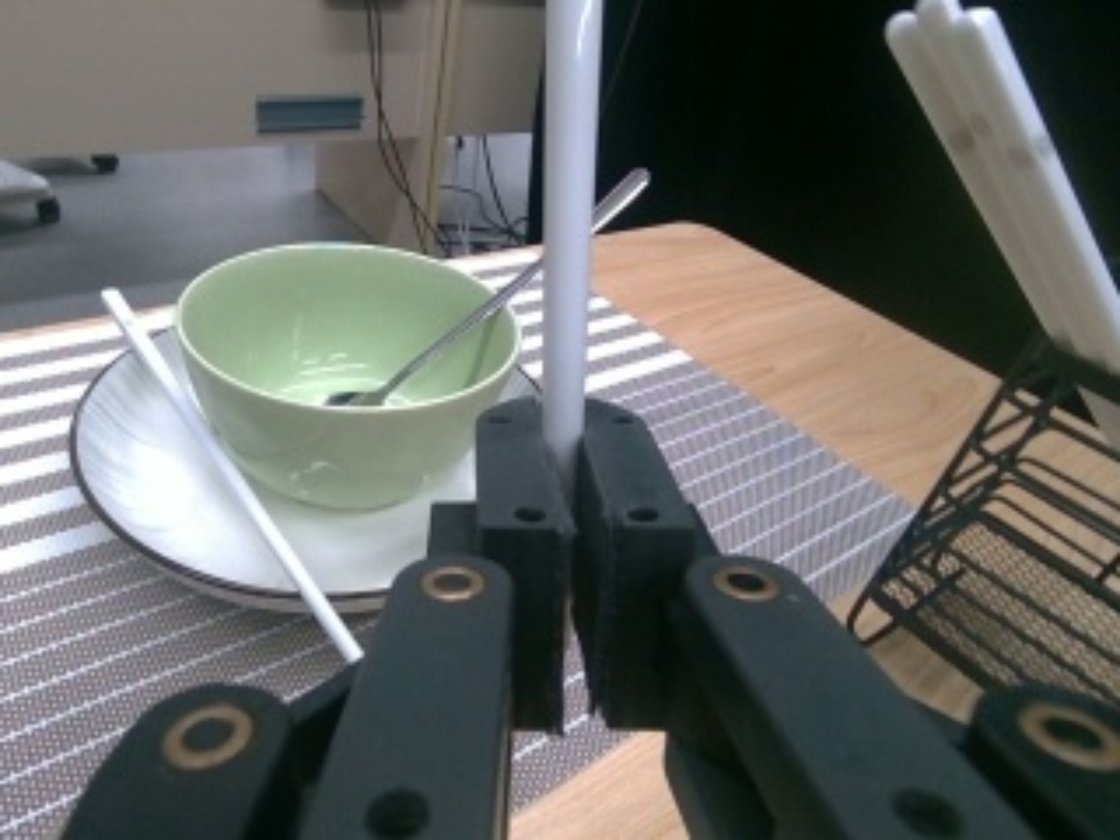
[request] Please work out how wide the green bowl at (x=309, y=320) is.
A: 5.6 cm
B: 10.1 cm
[reply] B
[request] Who is nearer to the camera, the long white chopstick at (x=313, y=596) or the metal spoon at (x=428, y=355)?
A: the metal spoon
B: the long white chopstick
[reply] B
